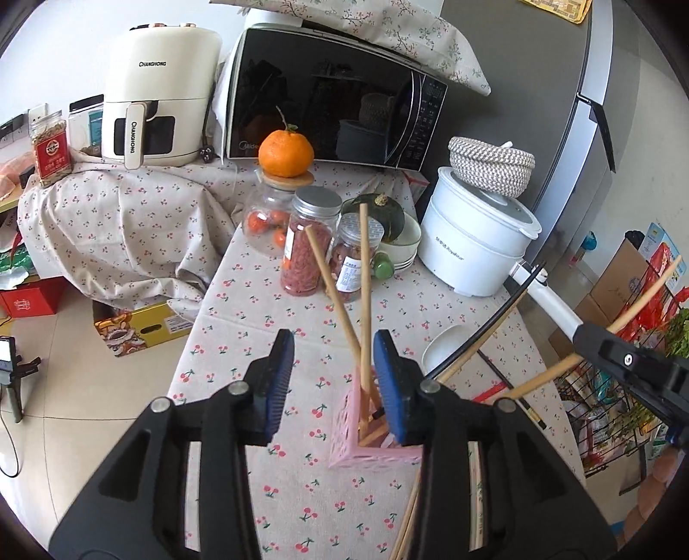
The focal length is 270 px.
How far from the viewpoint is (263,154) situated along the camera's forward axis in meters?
0.344

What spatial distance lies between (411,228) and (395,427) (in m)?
0.426

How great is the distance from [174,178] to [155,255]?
16.7 cm

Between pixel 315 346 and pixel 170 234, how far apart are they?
0.364 meters

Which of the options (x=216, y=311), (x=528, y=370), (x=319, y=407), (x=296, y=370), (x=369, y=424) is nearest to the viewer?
(x=369, y=424)

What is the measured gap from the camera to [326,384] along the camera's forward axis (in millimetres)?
282

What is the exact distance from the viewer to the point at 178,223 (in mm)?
437

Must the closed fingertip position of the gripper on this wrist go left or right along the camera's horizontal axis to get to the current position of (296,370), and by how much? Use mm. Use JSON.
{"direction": "left", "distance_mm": 41}

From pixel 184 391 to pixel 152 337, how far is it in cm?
40.7

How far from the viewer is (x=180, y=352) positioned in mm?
559

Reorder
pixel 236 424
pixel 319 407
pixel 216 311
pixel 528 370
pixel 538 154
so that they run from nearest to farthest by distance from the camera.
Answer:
pixel 236 424 < pixel 319 407 < pixel 216 311 < pixel 528 370 < pixel 538 154

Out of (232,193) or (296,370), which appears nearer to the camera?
(296,370)

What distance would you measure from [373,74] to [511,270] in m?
0.447

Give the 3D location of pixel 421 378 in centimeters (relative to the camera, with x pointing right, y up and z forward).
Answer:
(3.1, -3.8, 8.4)

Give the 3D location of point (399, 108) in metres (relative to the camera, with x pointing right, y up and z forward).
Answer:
(0.138, 0.334, 0.461)

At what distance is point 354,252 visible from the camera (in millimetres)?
332

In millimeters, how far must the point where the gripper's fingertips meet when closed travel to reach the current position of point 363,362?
63

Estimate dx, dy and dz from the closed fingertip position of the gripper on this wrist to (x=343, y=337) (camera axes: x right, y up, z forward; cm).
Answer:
(1.4, -5.2, 20.9)

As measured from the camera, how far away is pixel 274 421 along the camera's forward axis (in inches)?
2.88

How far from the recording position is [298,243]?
1.043 ft

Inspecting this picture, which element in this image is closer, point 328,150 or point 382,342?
point 382,342

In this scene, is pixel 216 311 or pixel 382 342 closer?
pixel 382 342

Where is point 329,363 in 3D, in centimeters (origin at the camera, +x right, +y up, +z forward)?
(-0.4, -11.1, 30.4)

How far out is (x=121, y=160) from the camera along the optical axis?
0.344m

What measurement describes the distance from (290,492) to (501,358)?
37.5 cm

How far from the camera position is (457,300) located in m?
0.450

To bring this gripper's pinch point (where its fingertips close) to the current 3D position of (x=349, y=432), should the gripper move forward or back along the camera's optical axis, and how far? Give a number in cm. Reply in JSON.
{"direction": "forward", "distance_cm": 2.6}
